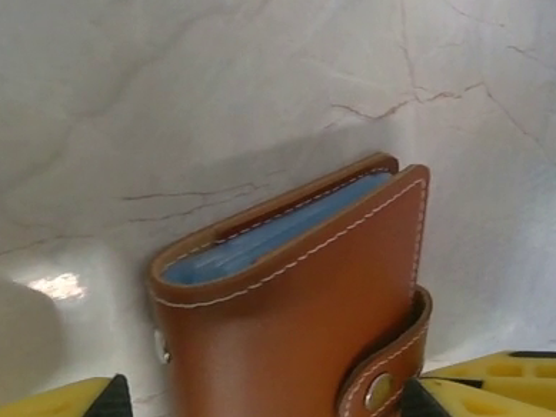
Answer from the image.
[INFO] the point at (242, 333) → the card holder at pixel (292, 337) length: 1.5 centimeters
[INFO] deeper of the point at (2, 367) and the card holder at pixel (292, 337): the card holder at pixel (292, 337)
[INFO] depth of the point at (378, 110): 13.9 centimeters
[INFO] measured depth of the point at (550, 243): 26.6 centimeters
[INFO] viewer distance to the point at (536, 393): 15.7 centimeters
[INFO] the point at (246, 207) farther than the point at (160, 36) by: 2.7 centimeters
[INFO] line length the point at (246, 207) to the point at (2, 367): 5.4 centimeters
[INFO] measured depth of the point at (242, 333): 10.1 centimeters
